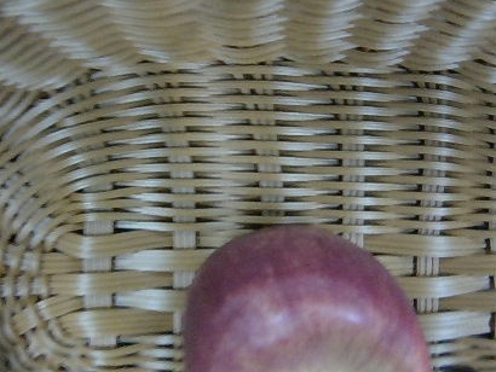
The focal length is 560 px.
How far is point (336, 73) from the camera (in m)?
0.216
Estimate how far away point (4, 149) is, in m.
0.211
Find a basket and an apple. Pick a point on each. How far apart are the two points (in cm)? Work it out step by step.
Basket: pixel (97, 89), depth: about 20.9 cm
Apple: pixel (310, 367), depth: about 15.4 cm
Gap in the image plane: about 11.1 cm
Depth gap = 20.9 - 15.4 = 5.5 cm
Straight-line distance = sqrt(gap in the image plane^2 + depth gap^2) = sqrt(11.1^2 + 5.5^2) = 12.4 cm
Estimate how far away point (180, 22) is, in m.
0.182
